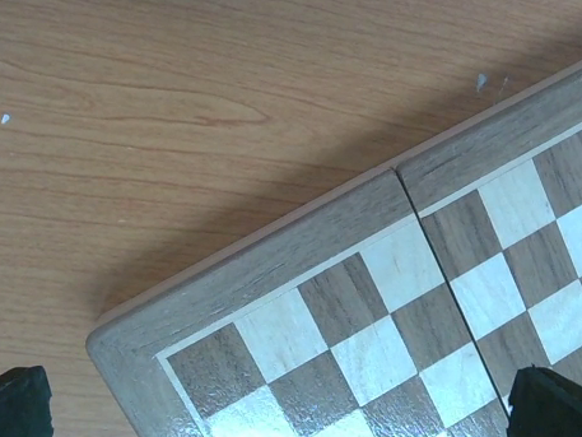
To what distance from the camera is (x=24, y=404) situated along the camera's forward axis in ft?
0.28

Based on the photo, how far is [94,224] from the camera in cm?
20.9

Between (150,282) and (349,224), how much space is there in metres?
0.09

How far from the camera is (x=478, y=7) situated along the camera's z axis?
0.23 metres

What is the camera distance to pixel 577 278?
23.0 cm

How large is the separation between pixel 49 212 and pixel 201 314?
0.08 m

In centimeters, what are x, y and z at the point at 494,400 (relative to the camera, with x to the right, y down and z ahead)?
(9.2, 8.2, 22.6)

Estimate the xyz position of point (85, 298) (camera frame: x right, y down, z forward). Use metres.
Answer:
(-0.088, 0.035, 0.211)

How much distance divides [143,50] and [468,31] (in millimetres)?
149

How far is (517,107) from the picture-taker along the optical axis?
0.711 feet

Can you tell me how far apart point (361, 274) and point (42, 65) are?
0.513ft

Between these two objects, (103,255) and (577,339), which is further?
(577,339)

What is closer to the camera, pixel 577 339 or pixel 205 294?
pixel 205 294

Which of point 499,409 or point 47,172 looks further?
point 499,409

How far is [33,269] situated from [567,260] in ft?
0.77

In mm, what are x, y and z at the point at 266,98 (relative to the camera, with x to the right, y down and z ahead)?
(-11, -53, 219)

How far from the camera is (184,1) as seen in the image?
20.9 cm

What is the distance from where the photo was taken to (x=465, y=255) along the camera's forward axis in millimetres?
217

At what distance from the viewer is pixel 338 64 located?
0.22 meters

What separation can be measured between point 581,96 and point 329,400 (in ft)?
0.56

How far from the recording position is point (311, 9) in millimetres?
220
